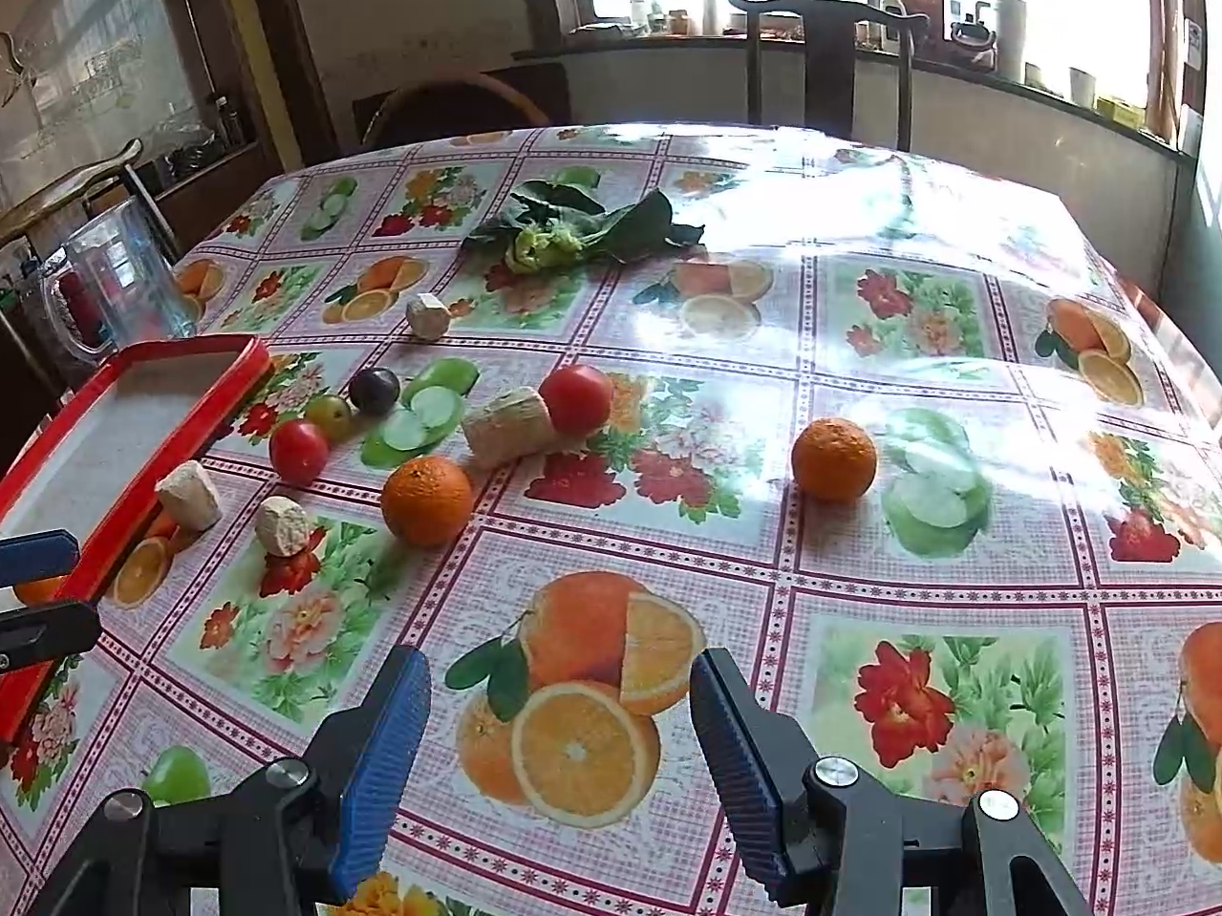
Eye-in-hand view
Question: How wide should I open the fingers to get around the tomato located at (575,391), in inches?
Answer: 1.2

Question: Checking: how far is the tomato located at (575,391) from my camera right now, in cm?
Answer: 25.1

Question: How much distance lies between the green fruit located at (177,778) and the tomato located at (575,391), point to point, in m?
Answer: 0.233

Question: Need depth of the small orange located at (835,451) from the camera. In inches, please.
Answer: 8.0

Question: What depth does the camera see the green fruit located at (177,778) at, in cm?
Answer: 17.7

